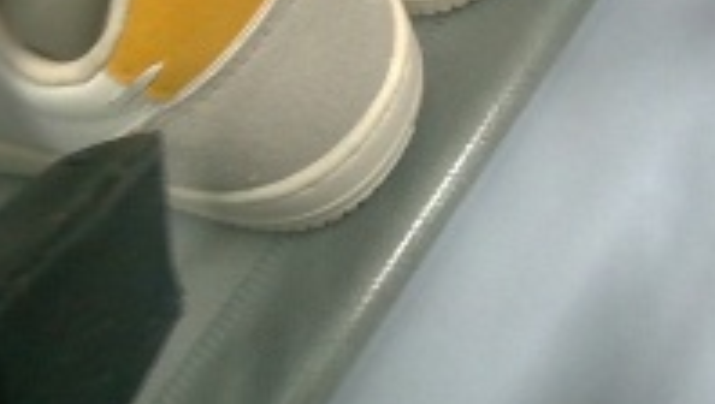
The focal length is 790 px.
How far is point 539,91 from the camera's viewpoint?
16.7 cm

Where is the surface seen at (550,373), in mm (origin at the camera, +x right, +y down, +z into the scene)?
(36, 32, 146)

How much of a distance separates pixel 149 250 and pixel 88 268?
12mm

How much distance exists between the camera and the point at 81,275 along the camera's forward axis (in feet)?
0.26

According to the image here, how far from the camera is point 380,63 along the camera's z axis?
145mm

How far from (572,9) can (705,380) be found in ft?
0.27

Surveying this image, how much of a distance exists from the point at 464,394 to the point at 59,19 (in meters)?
0.10

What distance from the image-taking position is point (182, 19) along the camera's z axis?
116 millimetres

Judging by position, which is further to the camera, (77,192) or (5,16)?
(5,16)

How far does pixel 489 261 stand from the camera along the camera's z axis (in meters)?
0.16

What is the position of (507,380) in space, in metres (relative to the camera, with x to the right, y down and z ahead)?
(0.028, 0.033, 0.148)

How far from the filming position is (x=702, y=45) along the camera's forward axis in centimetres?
16.2

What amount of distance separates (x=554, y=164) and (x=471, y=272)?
0.094 ft

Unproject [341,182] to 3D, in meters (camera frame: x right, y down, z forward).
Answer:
(-0.003, -0.004, 0.151)

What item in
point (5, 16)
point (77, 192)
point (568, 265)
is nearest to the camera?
point (77, 192)

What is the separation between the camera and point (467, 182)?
0.534ft

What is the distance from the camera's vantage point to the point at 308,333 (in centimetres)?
15.8

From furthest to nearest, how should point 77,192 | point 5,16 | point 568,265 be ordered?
point 568,265, point 5,16, point 77,192

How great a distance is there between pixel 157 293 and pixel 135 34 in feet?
0.14

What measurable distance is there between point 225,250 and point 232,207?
21 millimetres

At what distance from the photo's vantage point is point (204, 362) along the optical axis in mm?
161

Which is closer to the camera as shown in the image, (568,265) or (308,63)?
(308,63)
